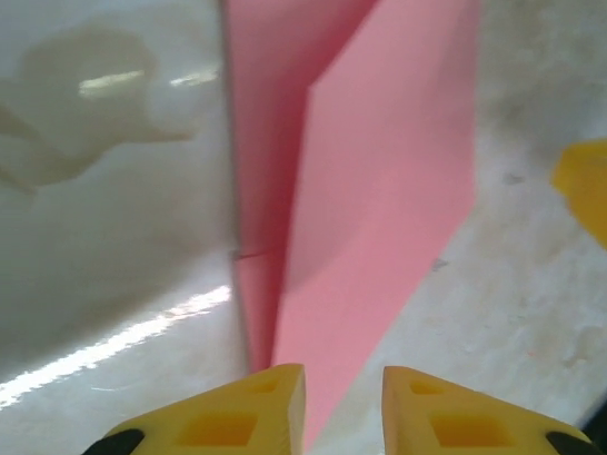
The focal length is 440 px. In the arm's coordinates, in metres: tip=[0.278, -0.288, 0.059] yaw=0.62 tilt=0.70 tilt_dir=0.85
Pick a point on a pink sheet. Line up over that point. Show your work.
Pink sheet: pixel (352, 47)
Going straight down, the gripper lands at: (250, 309)
Gap right in the picture ≈ 0.035 m
Gap up in the picture ≈ 0.072 m
Picture right, in the arm's axes = (cos(yaw), sin(yaw)) = (cos(0.62), sin(0.62)) = (0.814, 0.581)
Picture up, in the arm's axes = (-sin(yaw), cos(yaw)) = (-0.581, 0.814)
Move = gap right × picture right + gap up × picture up = 0.035 × (0.814, 0.581) + 0.072 × (-0.581, 0.814) = (-0.013, 0.079) m
New position = tip + move = (0.278, -0.288) + (-0.013, 0.079) = (0.265, -0.209) m
Length of the move = √((-0.013)² + 0.079²) = 0.080 m
Lined up before moving (within 0.02 m)? 0.080 ≥ 0.02, so no
